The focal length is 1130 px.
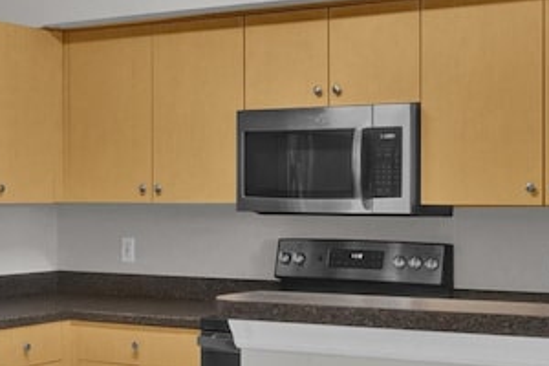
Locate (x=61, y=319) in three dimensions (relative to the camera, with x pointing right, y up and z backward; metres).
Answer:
(-0.81, -0.52, -4.28)

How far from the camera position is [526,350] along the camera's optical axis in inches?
62.4

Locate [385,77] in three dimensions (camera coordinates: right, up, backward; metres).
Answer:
(0.38, 0.36, -3.95)

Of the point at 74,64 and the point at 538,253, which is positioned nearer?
the point at 538,253

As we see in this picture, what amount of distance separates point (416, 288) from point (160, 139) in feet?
3.79

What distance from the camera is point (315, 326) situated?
69.1 inches

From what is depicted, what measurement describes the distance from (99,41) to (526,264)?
192cm

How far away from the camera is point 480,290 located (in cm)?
405

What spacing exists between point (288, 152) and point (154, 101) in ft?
2.16

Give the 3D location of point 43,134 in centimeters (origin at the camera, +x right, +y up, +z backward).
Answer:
(-94, 20, -460)

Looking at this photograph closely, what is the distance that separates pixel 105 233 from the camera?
16.2ft

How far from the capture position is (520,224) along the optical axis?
13.1 feet

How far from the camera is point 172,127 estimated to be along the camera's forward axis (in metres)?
4.42

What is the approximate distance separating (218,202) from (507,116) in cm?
118

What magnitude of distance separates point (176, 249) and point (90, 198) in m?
0.42

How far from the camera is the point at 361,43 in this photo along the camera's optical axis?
4.01 meters

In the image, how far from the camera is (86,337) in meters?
4.29

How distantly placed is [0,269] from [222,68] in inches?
52.5

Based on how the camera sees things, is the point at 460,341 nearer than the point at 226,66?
Yes

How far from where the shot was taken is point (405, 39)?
3917mm

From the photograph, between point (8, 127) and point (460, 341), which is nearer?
point (460, 341)

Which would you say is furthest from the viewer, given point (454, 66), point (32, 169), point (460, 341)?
point (32, 169)

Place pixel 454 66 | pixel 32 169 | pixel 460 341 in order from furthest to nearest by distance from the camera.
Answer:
1. pixel 32 169
2. pixel 454 66
3. pixel 460 341
